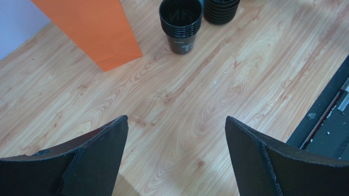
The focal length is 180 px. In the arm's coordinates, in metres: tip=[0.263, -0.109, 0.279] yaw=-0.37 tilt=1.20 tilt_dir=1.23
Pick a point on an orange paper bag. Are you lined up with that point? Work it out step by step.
Orange paper bag: at (94, 29)
Spot straight below the gripper: (185, 145)
Gap right in the image ≈ -0.167 m
Gap up in the image ≈ 0.201 m
Image right, in the arm's axes = (cos(yaw), sin(yaw)) = (cos(-0.37), sin(-0.37)) = (0.932, -0.362)
Image up, in the arm's axes = (-sin(yaw), cos(yaw)) = (0.362, 0.932)
Move = gap right · image right + gap up · image up = -0.167 · (0.932, -0.362) + 0.201 · (0.362, 0.932) = (-0.083, 0.248) m
Target = tip + move = (0.263, -0.109) + (-0.083, 0.248) = (0.180, 0.139) m
Distance to move = √((-0.083)² + 0.248²) = 0.262 m
Lined up (within 0.02 m)? 0.262 ≥ 0.02, so no
